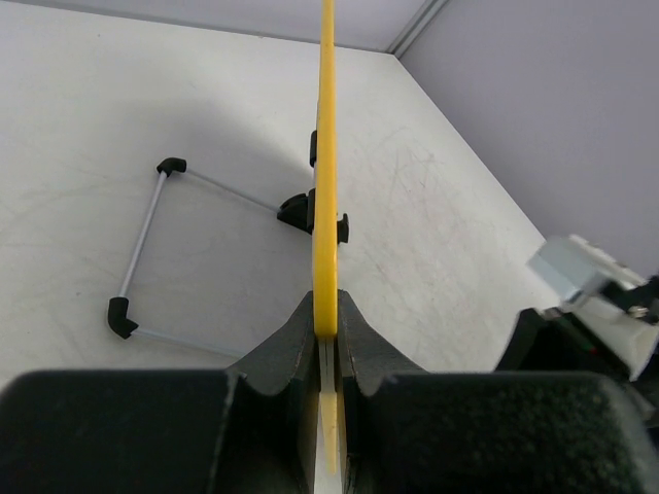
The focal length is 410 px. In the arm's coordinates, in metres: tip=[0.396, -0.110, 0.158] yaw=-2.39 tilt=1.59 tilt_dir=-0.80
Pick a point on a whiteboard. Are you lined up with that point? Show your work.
Whiteboard: at (326, 154)
Going straight down, the gripper lands at: (195, 415)
Offset right in the image ~ -0.028 m, after correcting for the viewing angle (in raw pixels, the point is right of the landing spot)
Offset up in the image ~ 0.019 m
Image right, in the arm's axes = (cos(yaw), sin(yaw)) = (cos(-2.39), sin(-2.39)) = (-0.731, -0.683)
Image up, in the arm's axes = (-sin(yaw), cos(yaw)) = (0.683, -0.731)
Move = offset right * image right + offset up * image up = -0.028 * (-0.731, -0.683) + 0.019 * (0.683, -0.731) = (0.033, 0.005) m
Target = tip + move = (0.396, -0.110) + (0.033, 0.005) = (0.429, -0.105) m
Distance to move = sqrt(0.033**2 + 0.005**2) = 0.033 m
Lined up (within 0.02 m)? 0.033 >= 0.02, so no
